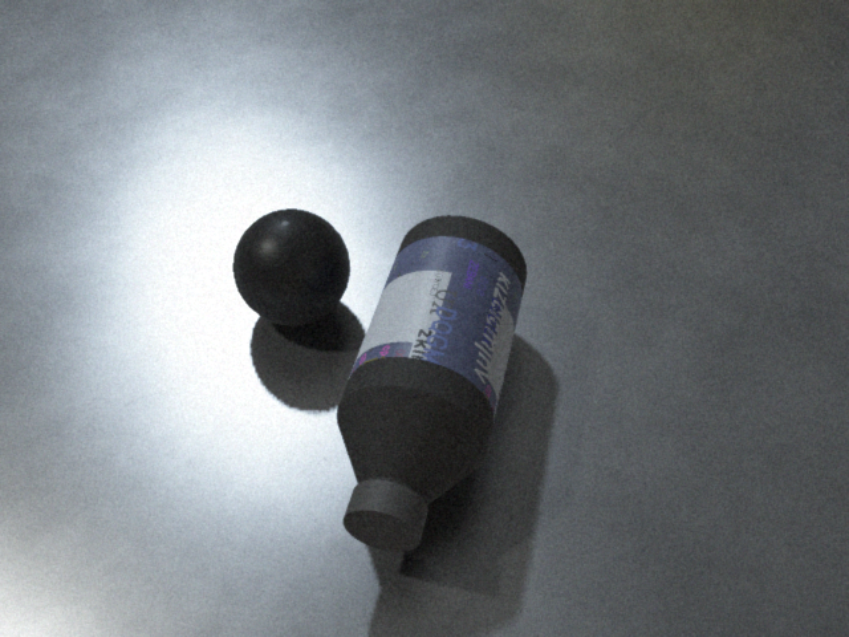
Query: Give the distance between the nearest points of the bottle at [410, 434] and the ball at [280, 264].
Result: 2cm.
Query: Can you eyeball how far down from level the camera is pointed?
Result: 48 degrees.
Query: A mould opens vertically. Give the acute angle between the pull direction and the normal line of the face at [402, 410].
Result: 33 degrees.
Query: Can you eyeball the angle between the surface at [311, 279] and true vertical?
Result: 28 degrees.
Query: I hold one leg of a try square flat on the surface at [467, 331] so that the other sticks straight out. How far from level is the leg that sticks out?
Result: 62 degrees.
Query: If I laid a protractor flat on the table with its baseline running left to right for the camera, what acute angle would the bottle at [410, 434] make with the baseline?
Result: 76 degrees.
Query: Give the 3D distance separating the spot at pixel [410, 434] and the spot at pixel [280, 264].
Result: 11cm.
